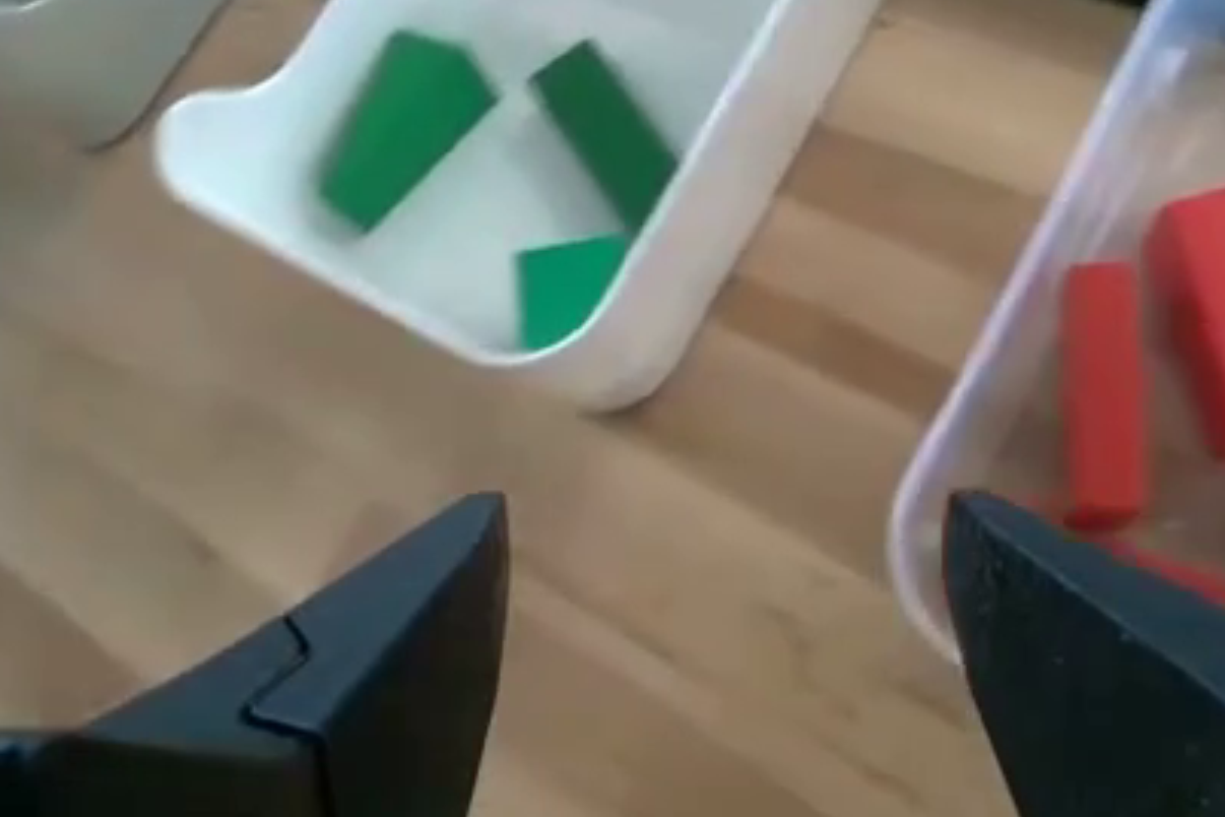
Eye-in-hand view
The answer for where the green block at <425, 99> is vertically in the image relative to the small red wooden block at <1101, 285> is up.
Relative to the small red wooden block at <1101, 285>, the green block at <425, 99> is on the left in the image.
